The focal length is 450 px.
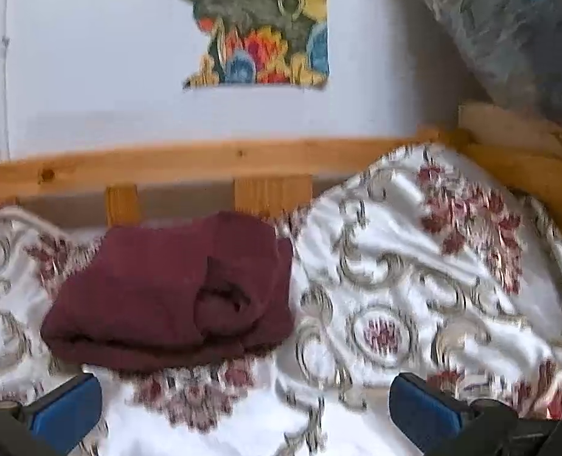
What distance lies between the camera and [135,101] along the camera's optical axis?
66.6 cm

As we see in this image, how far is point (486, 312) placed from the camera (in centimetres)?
39.5

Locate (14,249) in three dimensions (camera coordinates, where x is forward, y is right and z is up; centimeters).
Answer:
(54.0, -36.1, -2.3)

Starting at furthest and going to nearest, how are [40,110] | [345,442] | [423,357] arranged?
[40,110] → [423,357] → [345,442]

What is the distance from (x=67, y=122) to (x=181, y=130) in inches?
7.26

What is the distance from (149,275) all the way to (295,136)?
42.1cm

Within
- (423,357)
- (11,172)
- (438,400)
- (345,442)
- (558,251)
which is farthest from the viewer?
(11,172)

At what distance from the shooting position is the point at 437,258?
18.01 inches

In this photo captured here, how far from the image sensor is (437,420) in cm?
9.6

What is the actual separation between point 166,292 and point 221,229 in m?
0.161

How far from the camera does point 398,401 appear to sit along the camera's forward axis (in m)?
0.118

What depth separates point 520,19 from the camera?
43.2 cm

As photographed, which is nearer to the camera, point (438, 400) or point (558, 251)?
point (438, 400)

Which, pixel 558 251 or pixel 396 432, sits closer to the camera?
pixel 396 432

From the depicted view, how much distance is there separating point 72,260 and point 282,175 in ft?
1.064

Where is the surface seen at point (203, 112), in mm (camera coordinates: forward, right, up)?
(693, -120, 185)

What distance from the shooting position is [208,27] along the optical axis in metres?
0.666

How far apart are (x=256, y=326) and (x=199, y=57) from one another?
1.527ft

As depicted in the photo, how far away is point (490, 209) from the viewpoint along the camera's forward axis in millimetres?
516

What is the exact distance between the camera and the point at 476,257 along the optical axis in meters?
0.440

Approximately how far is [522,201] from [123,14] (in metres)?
0.651

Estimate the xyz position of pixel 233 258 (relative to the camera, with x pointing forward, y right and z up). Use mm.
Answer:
(445, -46, -30)
